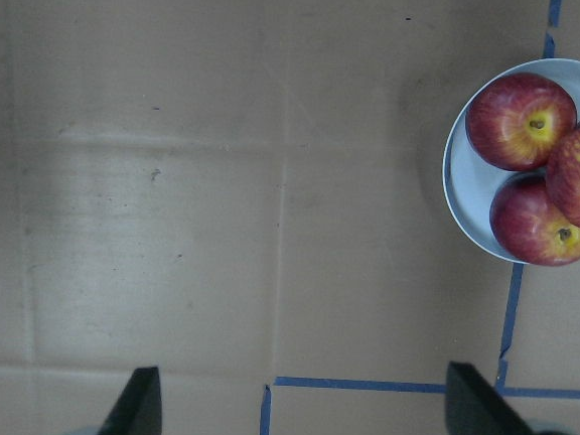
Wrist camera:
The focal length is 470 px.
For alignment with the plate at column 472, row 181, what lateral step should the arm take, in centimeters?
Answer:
17.6 cm right
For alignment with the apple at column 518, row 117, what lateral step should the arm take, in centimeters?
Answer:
17.9 cm right
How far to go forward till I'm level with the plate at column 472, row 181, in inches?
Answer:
10.8 in
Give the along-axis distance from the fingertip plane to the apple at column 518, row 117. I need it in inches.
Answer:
8.2 in
